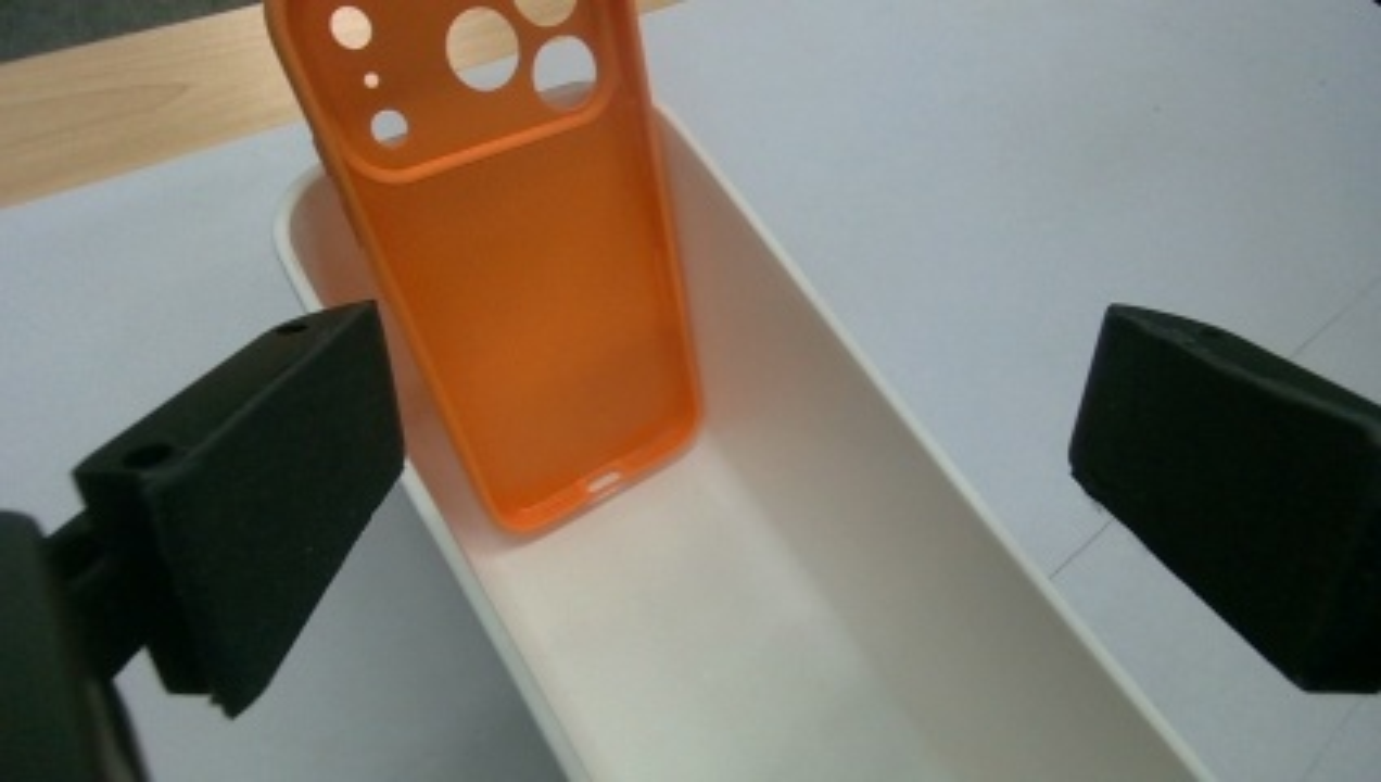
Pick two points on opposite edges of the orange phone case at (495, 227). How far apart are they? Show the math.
True size ≈ 7.5 cm
Edges: (376, 278), (661, 158)
Size in the image = √((661 − 376)² + (278 − 158)²) = 309 px
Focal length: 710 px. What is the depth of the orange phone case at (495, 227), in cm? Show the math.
Depth = focal length × true size ÷ size in the image = 710 × 7.5 ÷ 309 = 17.2 cm
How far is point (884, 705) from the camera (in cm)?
21.0
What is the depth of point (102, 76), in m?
0.29
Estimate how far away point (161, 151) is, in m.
0.28
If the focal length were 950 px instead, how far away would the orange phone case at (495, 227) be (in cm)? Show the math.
Depth = focal length × true size ÷ size in the image = 950 × 7.5 ÷ 309 = 23.1 cm
